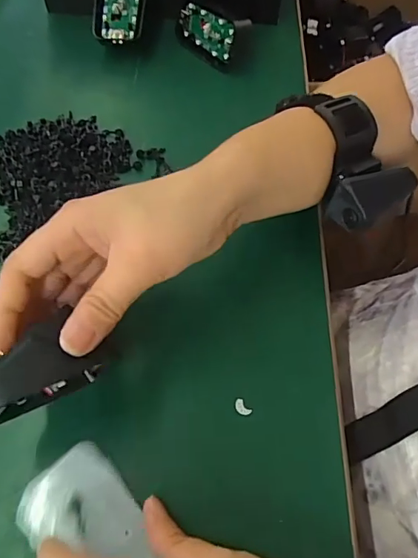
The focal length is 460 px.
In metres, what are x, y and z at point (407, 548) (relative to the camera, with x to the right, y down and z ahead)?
(0.116, 0.157, 0.275)

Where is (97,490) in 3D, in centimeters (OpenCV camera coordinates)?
(-5.9, 11.1, 25.0)

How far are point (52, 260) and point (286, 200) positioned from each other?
14.4cm

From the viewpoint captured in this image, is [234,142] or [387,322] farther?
[387,322]

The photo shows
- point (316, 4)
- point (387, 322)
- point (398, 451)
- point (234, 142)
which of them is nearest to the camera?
point (234, 142)

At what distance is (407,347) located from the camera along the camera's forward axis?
30.7cm

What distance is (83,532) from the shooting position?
237mm

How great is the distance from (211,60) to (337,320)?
0.270m

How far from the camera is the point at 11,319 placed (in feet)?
0.745

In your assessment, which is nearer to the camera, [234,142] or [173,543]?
[173,543]

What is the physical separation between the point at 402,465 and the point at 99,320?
201mm

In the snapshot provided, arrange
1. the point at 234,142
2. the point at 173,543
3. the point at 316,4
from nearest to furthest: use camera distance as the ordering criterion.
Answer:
the point at 173,543
the point at 234,142
the point at 316,4

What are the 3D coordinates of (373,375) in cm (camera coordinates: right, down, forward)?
(11.3, 6.5, 31.7)

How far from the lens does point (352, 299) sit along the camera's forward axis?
0.456 meters

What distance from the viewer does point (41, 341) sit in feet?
0.712

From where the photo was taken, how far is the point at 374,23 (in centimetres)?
80.0

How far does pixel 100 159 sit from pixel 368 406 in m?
0.261

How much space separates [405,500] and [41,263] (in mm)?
247

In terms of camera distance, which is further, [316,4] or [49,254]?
[316,4]

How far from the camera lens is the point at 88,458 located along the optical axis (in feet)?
0.846

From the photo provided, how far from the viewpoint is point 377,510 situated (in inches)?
11.60

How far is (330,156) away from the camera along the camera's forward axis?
28.6 cm

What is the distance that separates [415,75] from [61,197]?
0.248 meters
